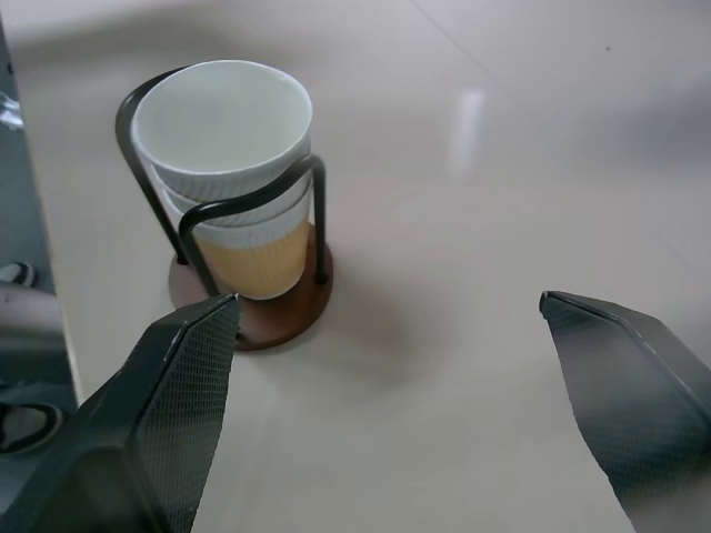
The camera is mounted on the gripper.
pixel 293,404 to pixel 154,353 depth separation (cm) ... 18
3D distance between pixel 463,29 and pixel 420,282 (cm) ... 32
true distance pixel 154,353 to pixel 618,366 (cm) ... 8
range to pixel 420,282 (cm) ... 30
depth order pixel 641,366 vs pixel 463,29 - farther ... pixel 463,29
